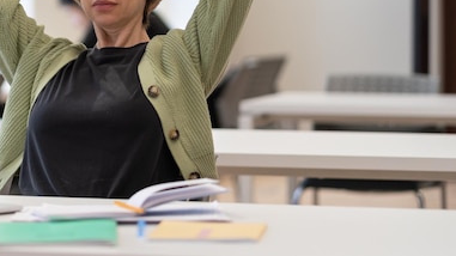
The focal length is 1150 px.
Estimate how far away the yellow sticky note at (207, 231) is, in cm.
168.0
